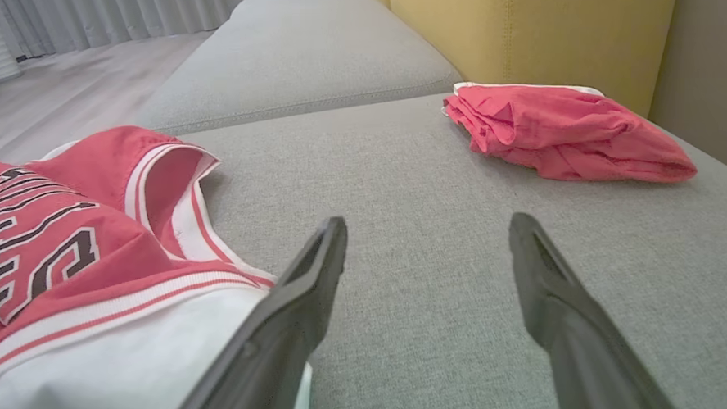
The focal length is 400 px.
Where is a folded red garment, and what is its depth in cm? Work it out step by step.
Location: (564, 134)
Endpoints: (465, 129), (670, 138)
Span in the image = √((670 − 465)² + (138 − 129)²) = 205 px
True span ≈ 14.7 cm
Distance from the camera = focal length × true span / span in the image = 400 × 14.7 / 205 = 28.7 cm
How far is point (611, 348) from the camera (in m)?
0.069
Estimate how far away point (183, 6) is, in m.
3.200
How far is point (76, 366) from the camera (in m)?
0.140
